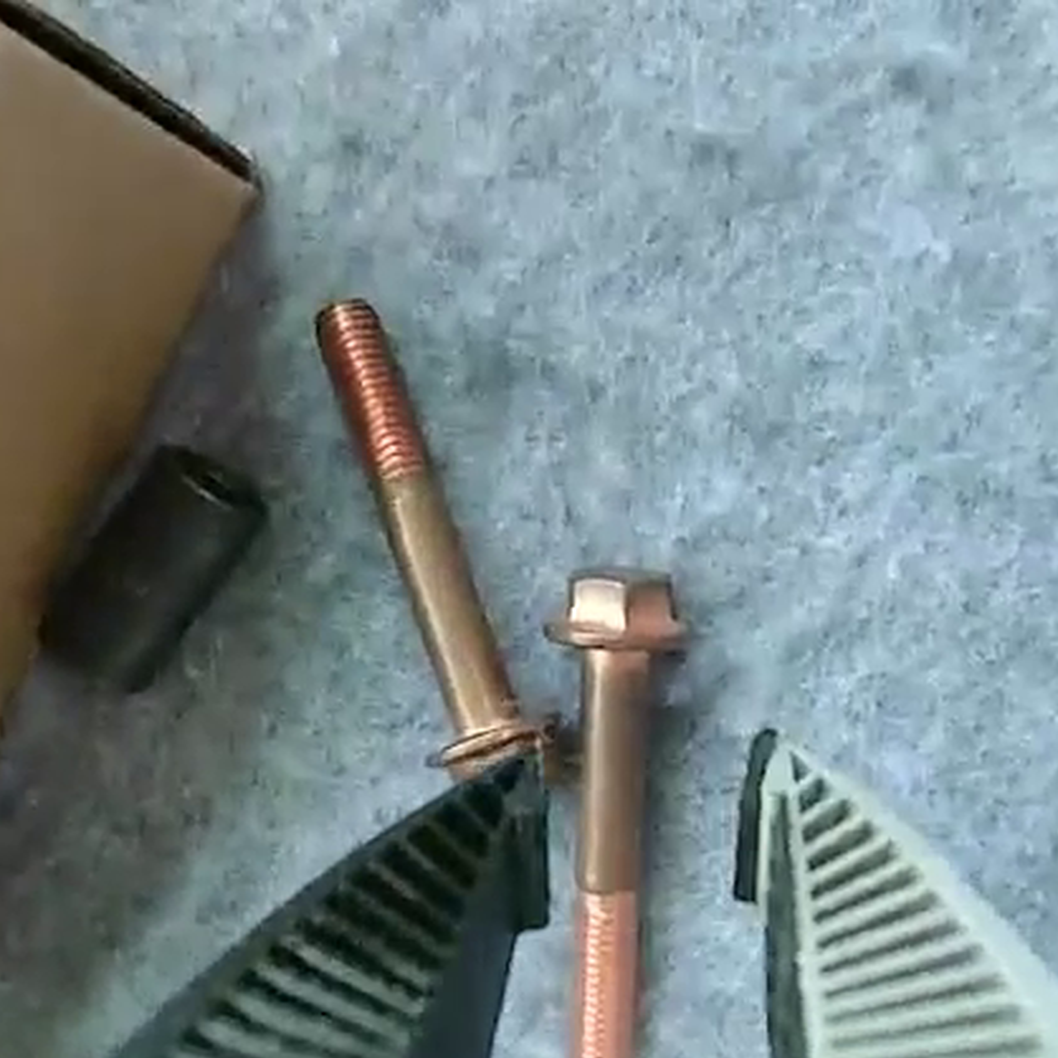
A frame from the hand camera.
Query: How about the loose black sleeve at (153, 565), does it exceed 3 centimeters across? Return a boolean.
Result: False
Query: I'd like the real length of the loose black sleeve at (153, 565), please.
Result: Roughly 3.6 centimeters
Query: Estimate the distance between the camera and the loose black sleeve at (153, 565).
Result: Roughly 15.8 centimeters
